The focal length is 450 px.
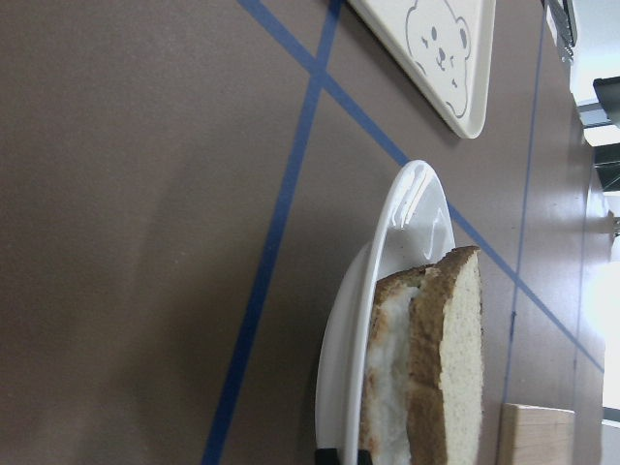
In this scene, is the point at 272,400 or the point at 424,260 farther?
the point at 424,260

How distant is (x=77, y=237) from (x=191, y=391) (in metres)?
0.09

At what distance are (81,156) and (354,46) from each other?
199 millimetres

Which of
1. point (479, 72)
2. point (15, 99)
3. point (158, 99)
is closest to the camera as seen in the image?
point (15, 99)

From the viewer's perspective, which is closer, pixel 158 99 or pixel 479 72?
pixel 158 99

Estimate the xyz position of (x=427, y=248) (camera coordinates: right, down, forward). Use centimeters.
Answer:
(7.1, 0.9, 27.2)

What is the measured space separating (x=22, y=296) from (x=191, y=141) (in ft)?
0.31

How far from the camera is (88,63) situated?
0.17 meters

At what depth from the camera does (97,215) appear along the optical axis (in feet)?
0.58

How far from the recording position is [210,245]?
217 mm

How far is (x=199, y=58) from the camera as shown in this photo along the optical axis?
0.21 metres

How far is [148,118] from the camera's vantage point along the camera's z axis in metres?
0.19

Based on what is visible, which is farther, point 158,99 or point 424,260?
point 424,260

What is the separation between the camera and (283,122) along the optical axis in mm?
253

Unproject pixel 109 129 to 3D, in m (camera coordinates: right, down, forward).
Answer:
(-0.080, -0.042, 0.180)

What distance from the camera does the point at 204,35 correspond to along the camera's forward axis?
214mm

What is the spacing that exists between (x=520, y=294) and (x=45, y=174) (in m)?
0.57

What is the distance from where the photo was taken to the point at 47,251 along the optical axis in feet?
0.53

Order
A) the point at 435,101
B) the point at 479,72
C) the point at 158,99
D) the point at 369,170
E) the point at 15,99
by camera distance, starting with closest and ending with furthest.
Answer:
the point at 15,99
the point at 158,99
the point at 369,170
the point at 435,101
the point at 479,72

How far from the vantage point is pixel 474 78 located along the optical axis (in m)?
0.44

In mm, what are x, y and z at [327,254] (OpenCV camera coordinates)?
(11, 13, 283)

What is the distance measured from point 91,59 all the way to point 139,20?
30 millimetres

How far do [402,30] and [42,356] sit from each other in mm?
301
